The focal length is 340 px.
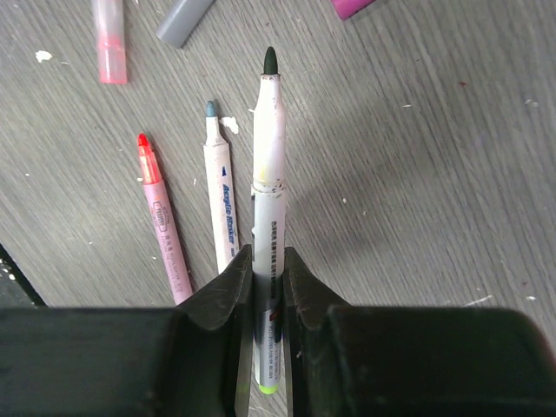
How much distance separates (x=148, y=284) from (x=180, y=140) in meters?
0.097

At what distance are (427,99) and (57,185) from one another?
0.208m

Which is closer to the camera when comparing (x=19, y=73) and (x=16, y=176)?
(x=19, y=73)

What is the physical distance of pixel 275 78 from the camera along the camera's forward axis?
0.086 m

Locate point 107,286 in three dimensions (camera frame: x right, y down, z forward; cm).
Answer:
(-11.0, 4.9, 22.5)

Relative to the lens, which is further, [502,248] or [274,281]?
[502,248]

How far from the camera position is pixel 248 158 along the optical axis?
6.78 inches

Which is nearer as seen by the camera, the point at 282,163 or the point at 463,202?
the point at 282,163

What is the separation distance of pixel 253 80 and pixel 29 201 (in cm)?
16.4

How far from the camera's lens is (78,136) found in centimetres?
18.9

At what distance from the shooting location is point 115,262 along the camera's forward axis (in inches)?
8.50

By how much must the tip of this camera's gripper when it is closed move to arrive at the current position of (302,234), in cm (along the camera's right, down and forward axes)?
(1.8, -0.6, 3.1)

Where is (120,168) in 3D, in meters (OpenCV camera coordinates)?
(-0.086, -0.025, 0.190)

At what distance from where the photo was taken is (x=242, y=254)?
0.130 meters

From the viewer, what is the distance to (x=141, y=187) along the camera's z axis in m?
0.192

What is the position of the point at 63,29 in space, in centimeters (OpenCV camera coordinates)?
(-10.5, -9.1, 16.9)

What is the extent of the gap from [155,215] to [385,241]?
121mm

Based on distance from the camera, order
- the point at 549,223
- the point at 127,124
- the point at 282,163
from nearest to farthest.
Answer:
the point at 282,163 < the point at 549,223 < the point at 127,124

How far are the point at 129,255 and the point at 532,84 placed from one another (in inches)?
8.73

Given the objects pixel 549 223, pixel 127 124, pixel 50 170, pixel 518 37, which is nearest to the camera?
pixel 518 37

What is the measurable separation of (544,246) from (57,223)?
26.9 centimetres

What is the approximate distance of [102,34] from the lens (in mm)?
156

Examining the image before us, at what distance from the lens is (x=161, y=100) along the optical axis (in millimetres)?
171

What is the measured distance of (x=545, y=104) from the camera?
0.137m

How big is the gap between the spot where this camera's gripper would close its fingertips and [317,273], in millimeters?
49

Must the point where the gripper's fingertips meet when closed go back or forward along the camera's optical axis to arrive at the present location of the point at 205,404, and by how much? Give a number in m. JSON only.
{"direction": "back", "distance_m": 0.093}

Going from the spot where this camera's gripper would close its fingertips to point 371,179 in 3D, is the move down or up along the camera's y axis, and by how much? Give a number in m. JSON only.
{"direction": "up", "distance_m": 0.034}
